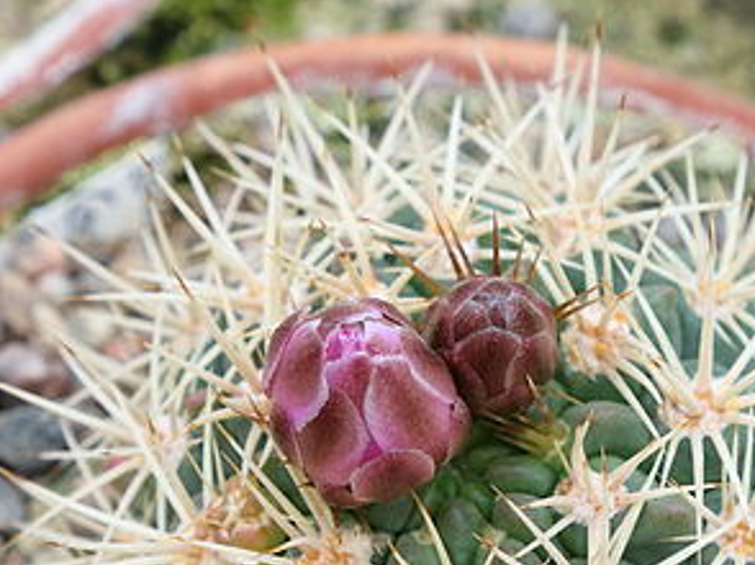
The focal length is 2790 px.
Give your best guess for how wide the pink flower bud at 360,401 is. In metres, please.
0.018 metres

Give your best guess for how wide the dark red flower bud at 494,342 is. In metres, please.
0.012 metres

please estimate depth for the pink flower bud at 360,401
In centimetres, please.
23.5 centimetres

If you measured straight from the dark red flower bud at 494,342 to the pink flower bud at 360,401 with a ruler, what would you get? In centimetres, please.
1.4 centimetres

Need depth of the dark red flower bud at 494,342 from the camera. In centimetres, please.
24.1 centimetres

